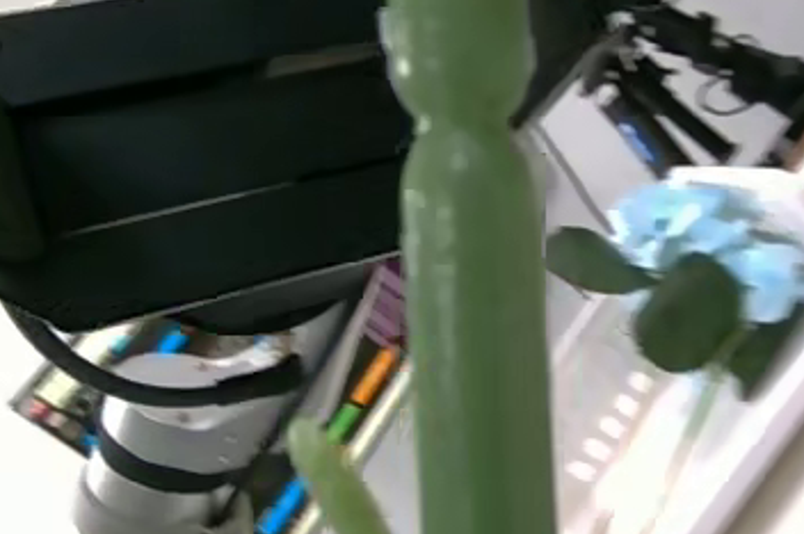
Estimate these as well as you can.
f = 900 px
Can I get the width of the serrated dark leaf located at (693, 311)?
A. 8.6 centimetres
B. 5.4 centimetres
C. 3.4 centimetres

A.

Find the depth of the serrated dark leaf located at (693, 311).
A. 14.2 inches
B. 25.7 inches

B.

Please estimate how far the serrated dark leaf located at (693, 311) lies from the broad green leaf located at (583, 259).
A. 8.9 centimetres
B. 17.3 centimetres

A.

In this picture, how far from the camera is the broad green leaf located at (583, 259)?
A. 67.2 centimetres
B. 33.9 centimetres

A.

